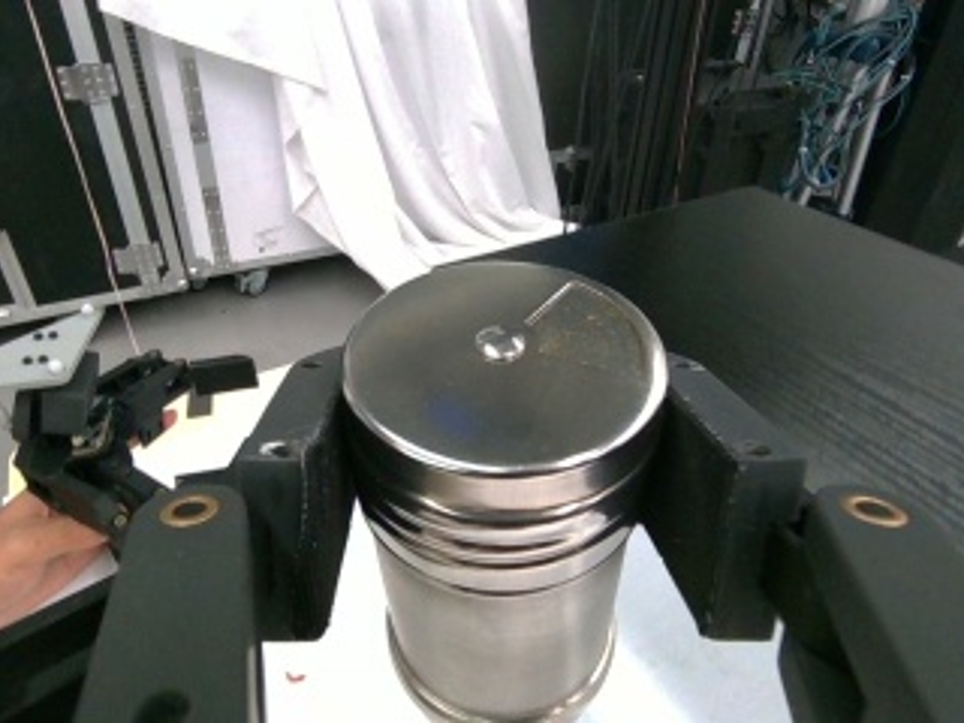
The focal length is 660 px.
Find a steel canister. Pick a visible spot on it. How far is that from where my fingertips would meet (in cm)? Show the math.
Where the fingertips would meet: pixel (482, 409), depth ≈ 11.2 cm
Steel canister: pixel (501, 486), depth ≈ 7.4 cm
Forward = object depth − fingertip depth = 7.4 − 11.2 = -3.8 cm
Right of the fingertips ≈ -0.1 cm
Down from the fingertips ≈ 0.6 cm
Distance = √(forward² + right² + down²) = √((-3.8)² + (-0.1)² + 0.6²) = 3.8 cm
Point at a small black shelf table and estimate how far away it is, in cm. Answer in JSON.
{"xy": [881, 335], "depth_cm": 23.4}
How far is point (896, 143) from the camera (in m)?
1.987
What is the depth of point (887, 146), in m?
2.013
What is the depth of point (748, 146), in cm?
180.0
